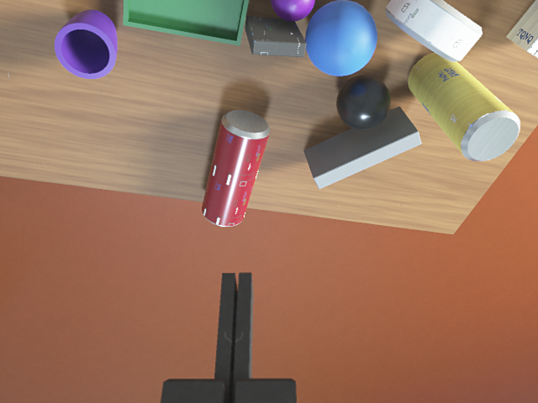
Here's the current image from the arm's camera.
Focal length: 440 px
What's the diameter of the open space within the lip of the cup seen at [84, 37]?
3.8 cm

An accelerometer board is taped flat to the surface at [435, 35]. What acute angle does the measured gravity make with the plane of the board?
70 deg

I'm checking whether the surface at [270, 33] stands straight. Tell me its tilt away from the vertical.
0 deg

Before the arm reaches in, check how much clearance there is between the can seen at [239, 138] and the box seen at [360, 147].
5.6 cm

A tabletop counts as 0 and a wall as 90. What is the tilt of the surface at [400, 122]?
90 deg

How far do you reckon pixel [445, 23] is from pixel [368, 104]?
10.2 cm

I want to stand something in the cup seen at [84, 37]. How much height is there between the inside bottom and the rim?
4.5 cm

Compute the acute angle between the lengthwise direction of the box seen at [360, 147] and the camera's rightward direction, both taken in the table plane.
25 deg

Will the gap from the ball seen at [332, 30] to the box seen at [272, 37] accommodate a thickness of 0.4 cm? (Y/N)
Y

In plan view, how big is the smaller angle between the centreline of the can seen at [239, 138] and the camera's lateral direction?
75 deg

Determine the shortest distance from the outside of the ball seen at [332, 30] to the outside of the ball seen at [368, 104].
1.8 cm

